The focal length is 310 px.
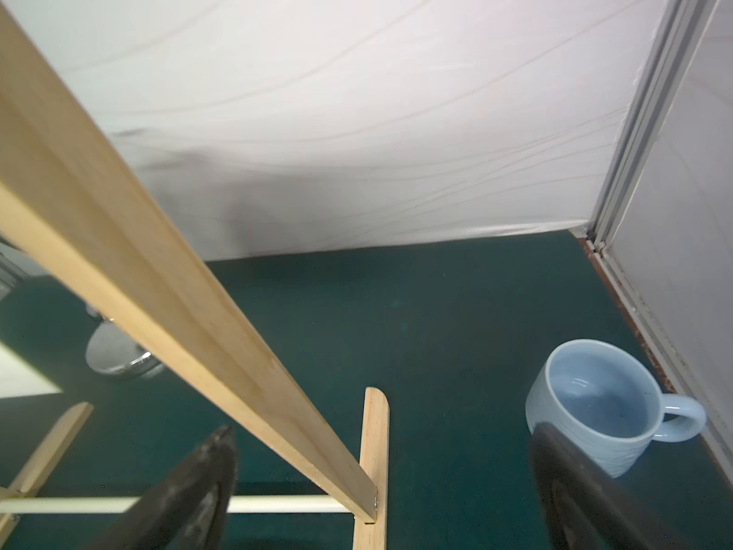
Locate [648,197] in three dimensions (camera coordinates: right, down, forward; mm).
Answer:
(409, -105, 427)

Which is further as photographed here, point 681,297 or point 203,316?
point 681,297

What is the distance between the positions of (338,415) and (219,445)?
1.056 feet

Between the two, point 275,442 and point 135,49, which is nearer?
point 275,442

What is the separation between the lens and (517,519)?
0.29 m

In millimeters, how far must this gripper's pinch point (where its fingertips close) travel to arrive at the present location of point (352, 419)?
315

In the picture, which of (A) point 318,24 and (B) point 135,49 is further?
(B) point 135,49

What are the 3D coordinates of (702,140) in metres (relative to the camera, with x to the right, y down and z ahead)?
(0.393, -0.147, 0.339)

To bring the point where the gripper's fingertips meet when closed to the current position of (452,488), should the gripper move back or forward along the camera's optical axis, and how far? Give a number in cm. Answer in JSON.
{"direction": "forward", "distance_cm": 22.5}

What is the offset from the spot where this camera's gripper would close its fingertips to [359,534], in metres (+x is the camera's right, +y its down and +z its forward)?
(-0.011, 0.182, 0.204)

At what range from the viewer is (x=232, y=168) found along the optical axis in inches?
20.87

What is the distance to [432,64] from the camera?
0.40 metres

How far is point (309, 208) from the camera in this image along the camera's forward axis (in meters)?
0.58

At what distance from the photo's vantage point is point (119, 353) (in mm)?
505

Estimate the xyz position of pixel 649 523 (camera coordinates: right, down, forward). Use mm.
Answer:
(50, 41, 53)

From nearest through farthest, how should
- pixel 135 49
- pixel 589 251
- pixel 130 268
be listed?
pixel 130 268, pixel 135 49, pixel 589 251

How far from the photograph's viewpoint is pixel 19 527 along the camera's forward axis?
0.37 meters

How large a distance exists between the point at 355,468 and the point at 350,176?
404mm

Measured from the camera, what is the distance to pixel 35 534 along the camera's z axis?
0.36 m

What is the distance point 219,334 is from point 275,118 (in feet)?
1.43

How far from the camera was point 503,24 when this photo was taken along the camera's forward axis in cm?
36.3

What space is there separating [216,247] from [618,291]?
29.09 inches

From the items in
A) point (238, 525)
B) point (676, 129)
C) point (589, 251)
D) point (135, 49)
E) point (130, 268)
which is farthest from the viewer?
point (589, 251)

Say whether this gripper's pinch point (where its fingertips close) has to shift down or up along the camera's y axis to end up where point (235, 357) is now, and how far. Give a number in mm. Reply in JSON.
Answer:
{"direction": "up", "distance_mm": 20}

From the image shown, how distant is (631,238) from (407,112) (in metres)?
0.39

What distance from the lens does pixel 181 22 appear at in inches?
15.33

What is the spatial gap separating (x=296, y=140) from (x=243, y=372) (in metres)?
0.44
